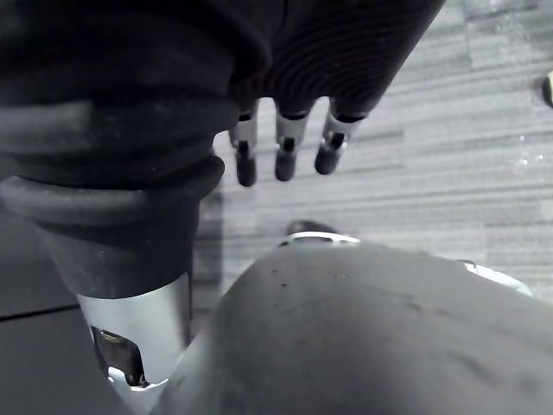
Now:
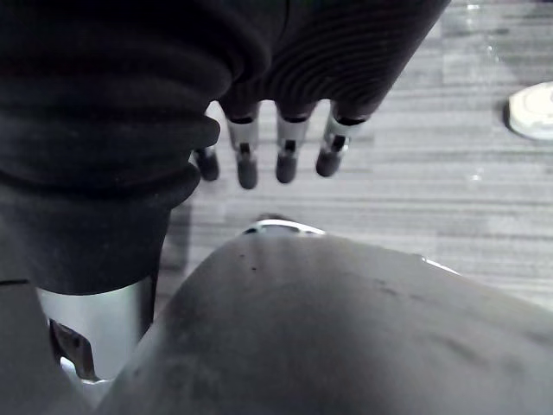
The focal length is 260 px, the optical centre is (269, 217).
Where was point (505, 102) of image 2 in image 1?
[544, 79]
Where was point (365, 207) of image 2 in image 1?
[401, 205]
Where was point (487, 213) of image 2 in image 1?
[539, 198]
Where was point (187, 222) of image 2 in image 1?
[219, 236]
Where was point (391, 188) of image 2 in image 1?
[429, 182]
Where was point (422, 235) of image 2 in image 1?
[468, 229]
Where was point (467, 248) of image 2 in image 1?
[521, 239]
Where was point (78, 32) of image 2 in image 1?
on the gripper
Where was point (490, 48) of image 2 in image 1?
[519, 26]
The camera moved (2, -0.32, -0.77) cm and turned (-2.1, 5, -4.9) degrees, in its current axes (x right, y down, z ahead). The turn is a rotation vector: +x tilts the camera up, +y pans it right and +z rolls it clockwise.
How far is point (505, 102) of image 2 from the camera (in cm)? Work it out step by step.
In image 1: (544, 79)
Lens distortion: too large to triangulate
Depth by eye ≈ 54.3 cm
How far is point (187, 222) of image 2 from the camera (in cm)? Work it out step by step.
In image 1: (219, 236)
Lens distortion: small
With the camera's turn undone = (219, 236) rotated by (2.1, -5, 4.9) degrees = (194, 221)
Parallax in x = 194 - 187 = 7 px, too small to triangulate
Depth by eye ≈ 63.6 cm
